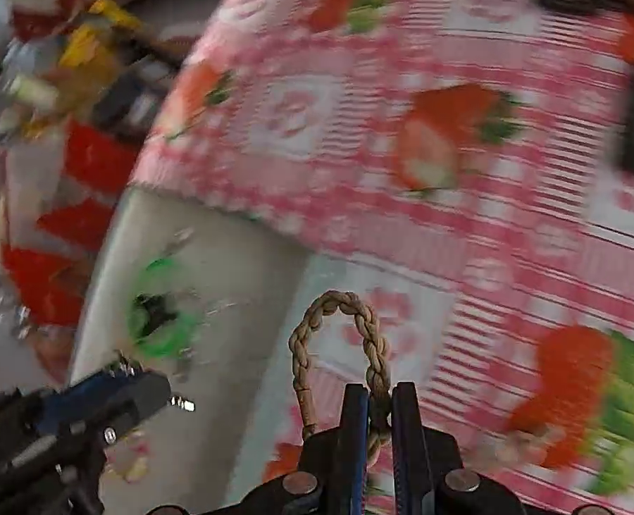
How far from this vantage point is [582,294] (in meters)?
0.19

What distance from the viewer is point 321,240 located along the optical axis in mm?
282

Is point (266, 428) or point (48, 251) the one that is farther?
point (48, 251)

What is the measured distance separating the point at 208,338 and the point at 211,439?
2.84 inches

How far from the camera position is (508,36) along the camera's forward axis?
0.822ft

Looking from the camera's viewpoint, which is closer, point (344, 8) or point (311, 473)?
point (311, 473)

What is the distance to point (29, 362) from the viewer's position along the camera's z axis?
5.131ft

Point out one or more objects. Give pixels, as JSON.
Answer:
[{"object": "braided bracelet", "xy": [340, 351]}]

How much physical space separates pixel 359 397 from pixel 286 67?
311 mm

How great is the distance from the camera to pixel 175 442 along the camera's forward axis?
0.30 meters

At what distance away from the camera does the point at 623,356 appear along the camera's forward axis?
0.17 m

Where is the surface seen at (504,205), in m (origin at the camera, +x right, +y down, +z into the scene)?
(0.104, -0.031, 0.227)

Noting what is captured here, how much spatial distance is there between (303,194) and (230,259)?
0.229ft

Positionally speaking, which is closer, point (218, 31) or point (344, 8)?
point (344, 8)

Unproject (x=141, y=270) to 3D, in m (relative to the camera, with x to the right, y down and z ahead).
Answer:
(-0.156, 0.009, 0.362)

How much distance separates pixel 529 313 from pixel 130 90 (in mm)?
647

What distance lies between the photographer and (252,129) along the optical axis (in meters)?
0.34

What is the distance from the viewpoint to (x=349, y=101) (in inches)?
11.86
